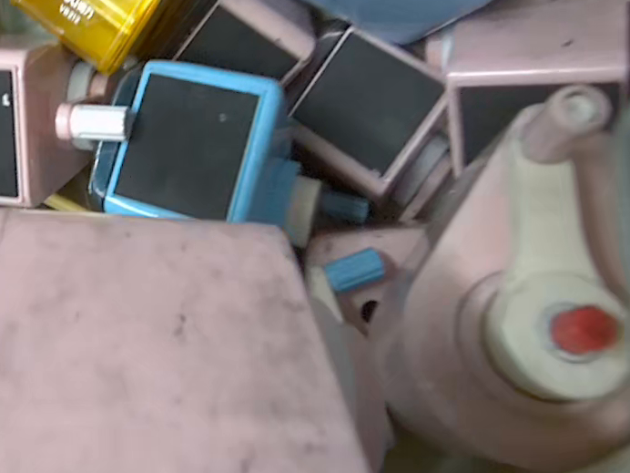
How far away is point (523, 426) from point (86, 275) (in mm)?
131

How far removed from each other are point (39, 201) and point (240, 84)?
79 millimetres

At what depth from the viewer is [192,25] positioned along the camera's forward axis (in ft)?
0.81

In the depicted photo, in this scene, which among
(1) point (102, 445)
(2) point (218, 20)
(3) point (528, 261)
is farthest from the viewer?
(2) point (218, 20)

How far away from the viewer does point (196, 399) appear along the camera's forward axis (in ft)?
0.24

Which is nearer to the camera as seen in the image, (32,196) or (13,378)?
(13,378)

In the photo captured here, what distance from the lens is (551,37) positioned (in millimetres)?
236

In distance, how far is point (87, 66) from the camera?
213mm

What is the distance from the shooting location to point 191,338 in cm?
8.1

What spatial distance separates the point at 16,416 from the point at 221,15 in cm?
20.9

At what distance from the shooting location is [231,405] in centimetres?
7.6

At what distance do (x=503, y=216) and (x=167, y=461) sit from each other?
0.424 ft

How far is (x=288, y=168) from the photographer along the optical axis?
233 millimetres

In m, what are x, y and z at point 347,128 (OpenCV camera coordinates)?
(0.010, -0.041, 0.262)

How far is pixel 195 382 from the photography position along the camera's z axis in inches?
3.01

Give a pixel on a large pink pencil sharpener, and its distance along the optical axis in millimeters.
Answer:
(128,447), 68 millimeters

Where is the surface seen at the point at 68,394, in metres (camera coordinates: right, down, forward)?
(-0.029, 0.018, 0.069)

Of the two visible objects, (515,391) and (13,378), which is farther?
(515,391)
